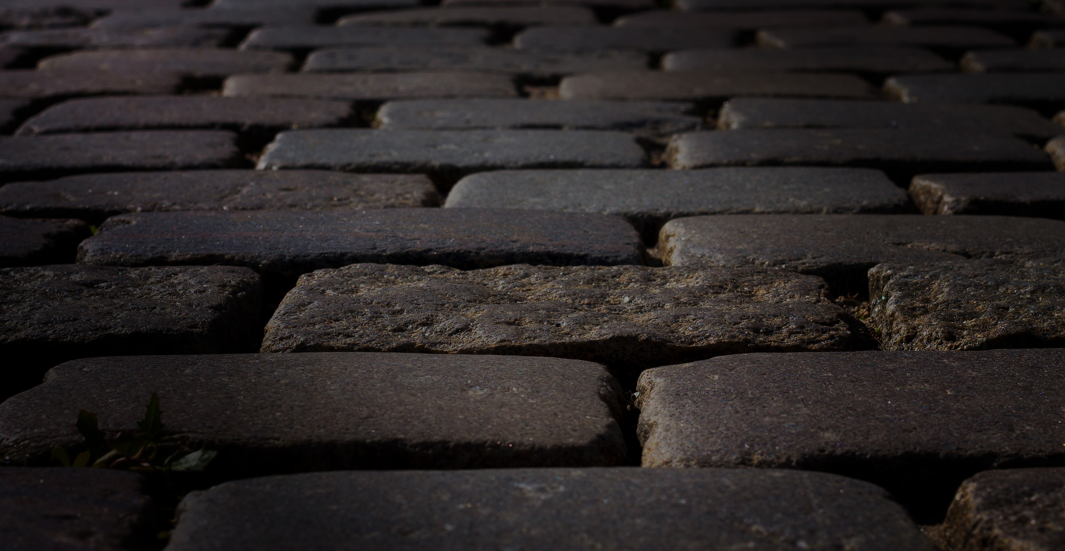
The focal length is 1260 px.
What's the camera depth reading for the grey stone block seen at (710, 86)?
a. 1657 millimeters
b. 3546 millimeters
c. 774 millimeters
-> c
Determine the distance from the dark shadowed stone seen at (560, 315) to the spot at pixel (541, 343).
a. 34 millimeters
b. 19 millimeters
-> b
the camera and the dark shadowed stone seen at (560, 315) more than 200 millimeters apart?
a. No
b. Yes
-> b
Distance of the spot at pixel (473, 333) from the lens?
a. 469 millimeters
b. 756 millimeters
c. 1963 millimeters
d. 1218 millimeters
-> a
What's the depth of the spot at pixel (541, 343) in this frame?
a. 464 millimeters
b. 224 millimeters
-> a
What is the Euclidean distance between the grey stone block seen at (710, 86) and the spot at pixel (473, 333)?
a. 164 millimeters
b. 790 millimeters
c. 360 millimeters
-> c
